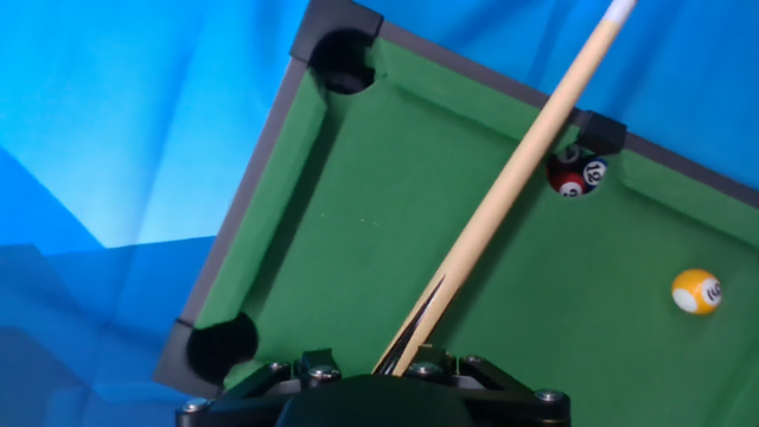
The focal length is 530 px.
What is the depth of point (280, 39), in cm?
35.0
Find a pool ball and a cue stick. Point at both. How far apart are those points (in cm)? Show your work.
Pool ball: at (696, 291), depth ≈ 30.4 cm
Cue stick: at (510, 189), depth ≈ 28.7 cm
Difference across the image ≈ 12.3 cm
Depth difference = 30.4 − 28.7 = 1.7 cm
Straight-line distance = √(difference across the image² + depth difference²) = √(12.3² + 1.7²) = 12.4 cm
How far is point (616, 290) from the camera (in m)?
0.33
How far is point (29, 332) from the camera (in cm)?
36.7
